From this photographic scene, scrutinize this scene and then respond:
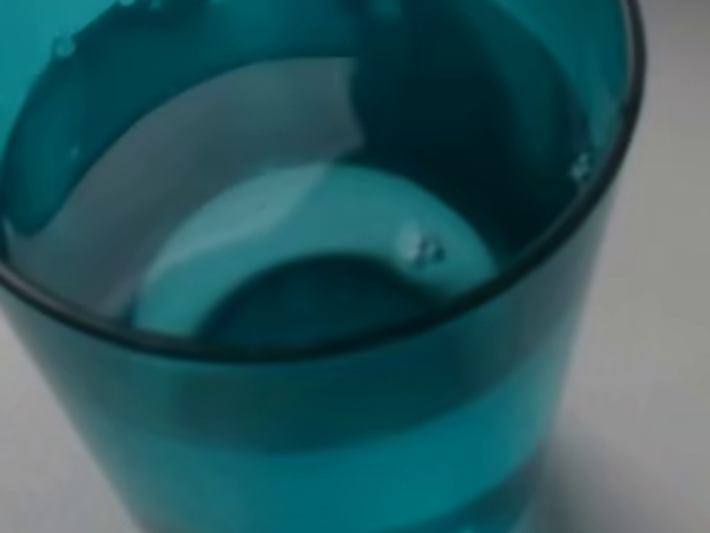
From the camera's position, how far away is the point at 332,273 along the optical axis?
214 mm

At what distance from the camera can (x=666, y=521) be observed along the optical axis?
19.8cm

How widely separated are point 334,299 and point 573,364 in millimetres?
41

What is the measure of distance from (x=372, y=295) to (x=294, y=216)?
19 millimetres

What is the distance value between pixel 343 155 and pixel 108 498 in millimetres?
65

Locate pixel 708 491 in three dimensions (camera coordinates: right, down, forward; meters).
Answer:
(0.054, 0.035, 0.200)

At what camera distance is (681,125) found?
23.3cm

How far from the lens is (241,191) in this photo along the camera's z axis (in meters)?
0.212

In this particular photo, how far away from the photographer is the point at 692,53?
0.241 metres

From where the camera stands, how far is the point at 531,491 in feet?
0.632

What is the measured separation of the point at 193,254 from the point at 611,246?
7.2cm

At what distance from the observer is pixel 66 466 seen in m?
0.207

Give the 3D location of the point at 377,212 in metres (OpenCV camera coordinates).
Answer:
(0.004, -0.009, 0.214)

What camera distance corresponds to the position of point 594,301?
0.216m

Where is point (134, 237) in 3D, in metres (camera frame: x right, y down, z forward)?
(-0.034, -0.005, 0.203)

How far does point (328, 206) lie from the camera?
0.214 metres
